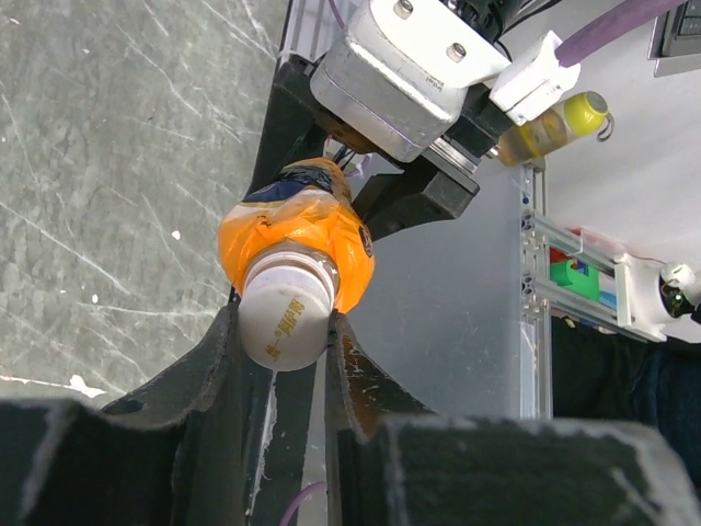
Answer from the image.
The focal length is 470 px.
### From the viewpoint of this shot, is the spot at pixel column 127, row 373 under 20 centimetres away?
No.

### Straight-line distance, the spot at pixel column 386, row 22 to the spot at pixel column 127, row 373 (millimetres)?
422 millimetres.

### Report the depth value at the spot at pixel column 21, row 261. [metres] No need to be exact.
0.41 metres.

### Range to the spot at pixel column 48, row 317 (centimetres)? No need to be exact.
41 centimetres.

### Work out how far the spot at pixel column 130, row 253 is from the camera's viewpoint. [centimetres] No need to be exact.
47 centimetres.

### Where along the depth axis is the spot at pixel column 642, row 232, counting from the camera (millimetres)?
2072 millimetres.

